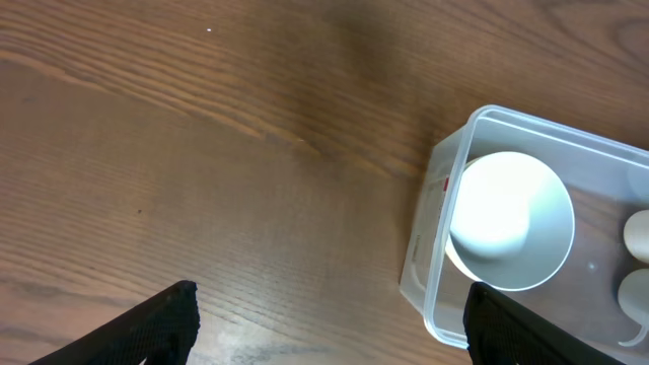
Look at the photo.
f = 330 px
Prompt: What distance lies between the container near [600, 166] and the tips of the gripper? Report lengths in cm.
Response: approximately 32.7 cm

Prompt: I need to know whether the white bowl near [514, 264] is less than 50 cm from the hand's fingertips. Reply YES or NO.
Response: YES

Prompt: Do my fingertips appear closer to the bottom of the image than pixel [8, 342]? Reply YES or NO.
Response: NO

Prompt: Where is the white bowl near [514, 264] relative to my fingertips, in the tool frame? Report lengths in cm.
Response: 17.5 cm to the right; 13.1 cm down; 17.1 cm forward

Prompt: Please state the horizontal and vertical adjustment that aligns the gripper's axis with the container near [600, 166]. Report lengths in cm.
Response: 25.1 cm to the right; 4.6 cm down

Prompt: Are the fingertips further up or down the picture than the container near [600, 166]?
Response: down

